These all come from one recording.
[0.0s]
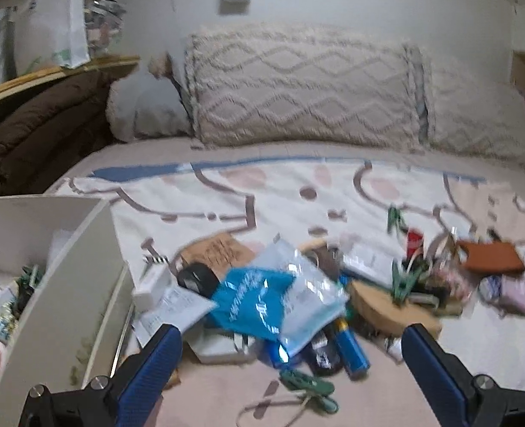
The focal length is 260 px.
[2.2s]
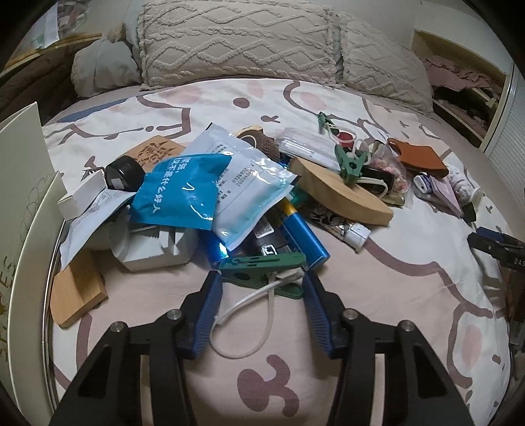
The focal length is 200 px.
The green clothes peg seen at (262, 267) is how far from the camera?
Roughly 11.1 cm.

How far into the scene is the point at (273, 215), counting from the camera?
Looks like 14.0 cm.

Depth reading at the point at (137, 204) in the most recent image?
11.6 cm.

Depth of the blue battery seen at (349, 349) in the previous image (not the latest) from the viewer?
I'd estimate 17.3 cm.

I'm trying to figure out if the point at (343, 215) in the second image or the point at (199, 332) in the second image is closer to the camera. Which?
The closer one is the point at (199, 332) in the second image.

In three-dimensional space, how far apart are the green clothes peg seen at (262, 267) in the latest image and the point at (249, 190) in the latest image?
Approximately 5.1 cm.

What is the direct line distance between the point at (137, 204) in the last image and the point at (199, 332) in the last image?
Looks like 9.3 cm.

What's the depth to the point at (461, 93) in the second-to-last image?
The camera is 61.6 cm from the point at (461, 93) in the second-to-last image.

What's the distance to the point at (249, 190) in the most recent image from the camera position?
The point at (249, 190) in the most recent image sits about 13.1 cm away.

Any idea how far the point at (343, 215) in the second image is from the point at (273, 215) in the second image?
I get 5.0 cm.

